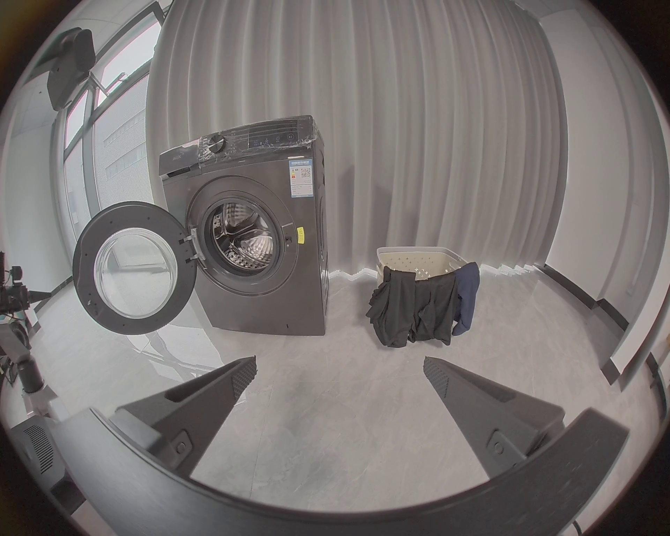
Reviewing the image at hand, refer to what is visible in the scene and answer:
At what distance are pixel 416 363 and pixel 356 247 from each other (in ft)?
2.485

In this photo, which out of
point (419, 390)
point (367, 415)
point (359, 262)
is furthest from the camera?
point (359, 262)

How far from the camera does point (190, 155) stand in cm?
43.5

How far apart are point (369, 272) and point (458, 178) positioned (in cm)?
87.5

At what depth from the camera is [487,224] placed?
3.542 ft

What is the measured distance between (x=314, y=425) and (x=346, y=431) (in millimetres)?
101

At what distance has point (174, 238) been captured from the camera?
0.502 m

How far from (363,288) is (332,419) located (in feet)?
2.559

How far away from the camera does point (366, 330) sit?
0.825 metres

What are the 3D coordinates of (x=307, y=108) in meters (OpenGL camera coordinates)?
(-0.147, 0.852, -0.774)

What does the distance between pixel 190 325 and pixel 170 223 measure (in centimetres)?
63.9

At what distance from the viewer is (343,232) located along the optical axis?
1.149 metres

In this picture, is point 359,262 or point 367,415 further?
point 359,262

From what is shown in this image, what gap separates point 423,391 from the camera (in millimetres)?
534

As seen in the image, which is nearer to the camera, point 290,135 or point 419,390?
point 290,135

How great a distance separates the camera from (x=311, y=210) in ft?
1.751

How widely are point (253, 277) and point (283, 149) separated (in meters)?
0.454

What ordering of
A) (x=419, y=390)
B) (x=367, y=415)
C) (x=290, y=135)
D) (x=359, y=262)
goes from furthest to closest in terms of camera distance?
(x=359, y=262)
(x=419, y=390)
(x=367, y=415)
(x=290, y=135)

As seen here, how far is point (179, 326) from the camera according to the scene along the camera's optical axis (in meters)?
0.810

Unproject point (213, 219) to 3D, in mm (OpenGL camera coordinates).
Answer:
(-472, 186, -611)

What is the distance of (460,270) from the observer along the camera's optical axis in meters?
0.595

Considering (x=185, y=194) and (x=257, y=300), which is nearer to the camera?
(x=185, y=194)

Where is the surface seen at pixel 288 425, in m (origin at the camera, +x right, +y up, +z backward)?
(-0.148, -0.499, -0.452)
